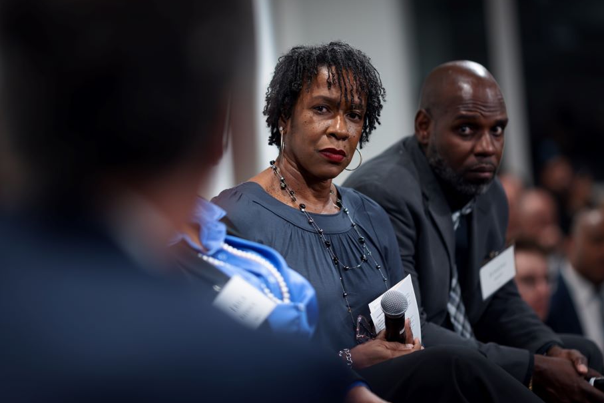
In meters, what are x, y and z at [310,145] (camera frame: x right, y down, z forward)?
(0.02, -0.14, 3.87)

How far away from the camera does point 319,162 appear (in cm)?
388

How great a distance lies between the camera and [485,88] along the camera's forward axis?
4.77 meters

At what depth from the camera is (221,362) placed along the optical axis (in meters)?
1.45

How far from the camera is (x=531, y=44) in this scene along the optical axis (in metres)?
15.7

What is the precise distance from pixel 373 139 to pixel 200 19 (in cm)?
1053

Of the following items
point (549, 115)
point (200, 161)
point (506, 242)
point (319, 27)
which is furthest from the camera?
point (549, 115)

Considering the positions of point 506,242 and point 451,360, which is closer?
point 451,360

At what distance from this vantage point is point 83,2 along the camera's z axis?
1540mm

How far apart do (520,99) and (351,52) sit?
12.0 m

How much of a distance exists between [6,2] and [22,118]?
4.6 inches

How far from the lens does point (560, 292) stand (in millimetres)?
7192

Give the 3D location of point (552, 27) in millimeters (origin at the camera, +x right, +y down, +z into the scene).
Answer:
(2507, -1740, 15715)

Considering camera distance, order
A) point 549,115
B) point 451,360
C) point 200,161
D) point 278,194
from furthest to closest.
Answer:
point 549,115
point 278,194
point 451,360
point 200,161

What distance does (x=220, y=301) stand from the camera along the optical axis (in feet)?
7.05

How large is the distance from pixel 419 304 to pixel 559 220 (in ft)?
27.1

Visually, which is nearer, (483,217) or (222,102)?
(222,102)

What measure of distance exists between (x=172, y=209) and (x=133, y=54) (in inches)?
7.6

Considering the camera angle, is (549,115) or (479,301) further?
(549,115)

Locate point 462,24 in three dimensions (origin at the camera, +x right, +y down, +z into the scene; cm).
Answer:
(160, -175, 1561)

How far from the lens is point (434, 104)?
4932 mm

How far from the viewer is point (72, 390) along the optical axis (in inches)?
56.5
